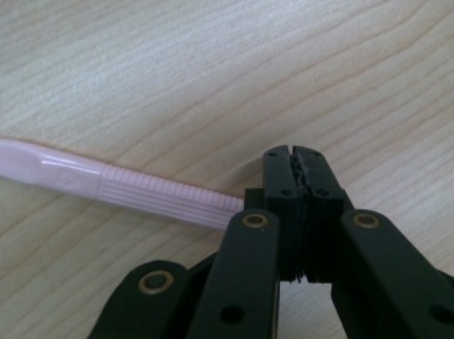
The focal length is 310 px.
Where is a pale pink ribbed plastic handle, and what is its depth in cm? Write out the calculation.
Pixel: (120, 185)
Edges: (93, 196), (101, 163)
Span in the image = √((101 − 93)² + (196 − 163)²) = 34 px
Actual span ≈ 1.1 cm
Distance = focal length × actual span / span in the image = 310 × 1.1 / 34 = 10.0 cm
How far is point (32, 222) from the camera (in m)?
0.098
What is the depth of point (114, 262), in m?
0.105
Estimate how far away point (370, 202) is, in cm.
12.1
